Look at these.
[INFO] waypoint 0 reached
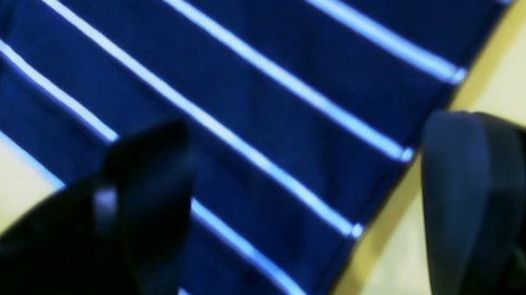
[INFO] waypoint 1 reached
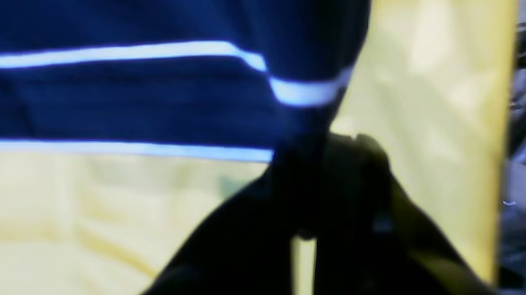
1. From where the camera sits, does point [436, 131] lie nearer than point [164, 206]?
yes
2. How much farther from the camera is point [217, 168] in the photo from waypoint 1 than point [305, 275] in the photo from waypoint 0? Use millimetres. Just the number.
35
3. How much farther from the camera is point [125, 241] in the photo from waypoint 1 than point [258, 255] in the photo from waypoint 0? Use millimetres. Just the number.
57
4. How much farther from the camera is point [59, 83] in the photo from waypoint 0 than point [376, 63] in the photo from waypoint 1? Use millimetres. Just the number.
36
